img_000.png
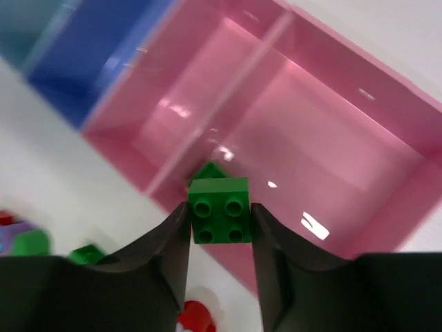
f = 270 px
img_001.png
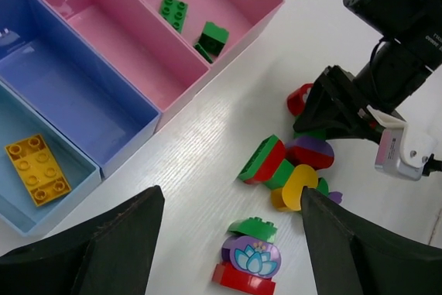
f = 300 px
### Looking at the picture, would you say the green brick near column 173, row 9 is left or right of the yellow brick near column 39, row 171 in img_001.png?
right

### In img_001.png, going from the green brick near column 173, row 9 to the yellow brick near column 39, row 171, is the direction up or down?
down

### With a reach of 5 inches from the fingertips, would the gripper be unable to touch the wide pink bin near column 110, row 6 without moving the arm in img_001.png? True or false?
True

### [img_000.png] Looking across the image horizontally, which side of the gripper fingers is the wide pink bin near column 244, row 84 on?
right

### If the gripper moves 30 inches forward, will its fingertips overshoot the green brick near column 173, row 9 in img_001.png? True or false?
True

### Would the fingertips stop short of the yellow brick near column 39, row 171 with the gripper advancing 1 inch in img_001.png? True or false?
True

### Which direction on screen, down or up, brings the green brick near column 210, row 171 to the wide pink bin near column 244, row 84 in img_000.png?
up

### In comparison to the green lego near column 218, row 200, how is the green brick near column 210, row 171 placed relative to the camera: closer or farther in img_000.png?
farther

